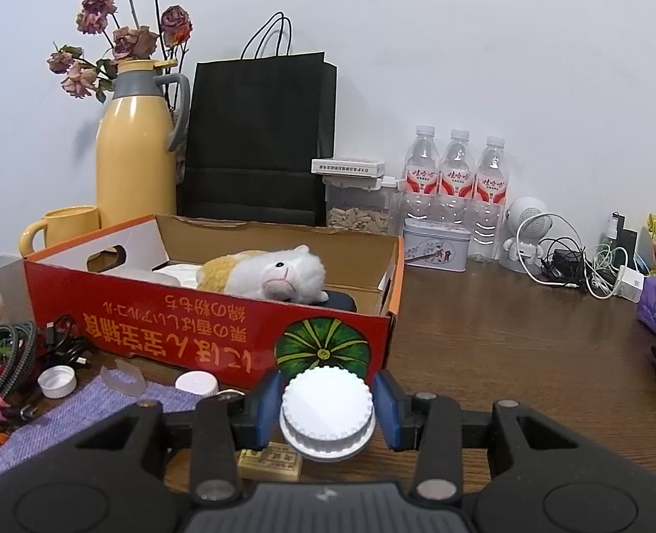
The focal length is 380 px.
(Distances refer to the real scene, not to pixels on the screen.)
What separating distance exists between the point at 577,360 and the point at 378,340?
0.243 metres

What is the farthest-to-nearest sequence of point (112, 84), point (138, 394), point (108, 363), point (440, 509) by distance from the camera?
point (112, 84), point (108, 363), point (138, 394), point (440, 509)

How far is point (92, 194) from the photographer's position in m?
0.834

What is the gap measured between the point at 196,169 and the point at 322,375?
597 mm

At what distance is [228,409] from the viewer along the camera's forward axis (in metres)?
0.090

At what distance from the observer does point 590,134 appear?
0.564 metres

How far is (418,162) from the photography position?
2.036ft

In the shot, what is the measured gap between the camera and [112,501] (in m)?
0.044

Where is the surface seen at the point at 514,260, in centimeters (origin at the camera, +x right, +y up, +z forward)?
(33.2, 1.5, 61.5)

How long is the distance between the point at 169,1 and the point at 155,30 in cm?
7.7

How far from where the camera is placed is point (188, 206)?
0.660 m

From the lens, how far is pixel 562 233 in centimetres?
61.0

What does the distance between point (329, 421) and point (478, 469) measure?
0.121 meters

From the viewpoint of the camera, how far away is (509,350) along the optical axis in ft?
1.069

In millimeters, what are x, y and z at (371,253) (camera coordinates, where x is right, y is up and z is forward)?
(50, 15, 431)

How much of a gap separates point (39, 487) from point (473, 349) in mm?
341

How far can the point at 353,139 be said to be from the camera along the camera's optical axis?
678 mm

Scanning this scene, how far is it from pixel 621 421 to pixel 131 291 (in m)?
0.385

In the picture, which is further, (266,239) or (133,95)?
(133,95)

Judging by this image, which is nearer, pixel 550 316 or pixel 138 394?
pixel 138 394

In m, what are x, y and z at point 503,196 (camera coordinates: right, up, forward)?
(0.303, 0.124, 0.596)

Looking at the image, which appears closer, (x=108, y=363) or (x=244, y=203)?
(x=108, y=363)

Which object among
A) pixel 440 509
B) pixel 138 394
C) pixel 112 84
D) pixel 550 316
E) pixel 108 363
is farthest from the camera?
pixel 112 84
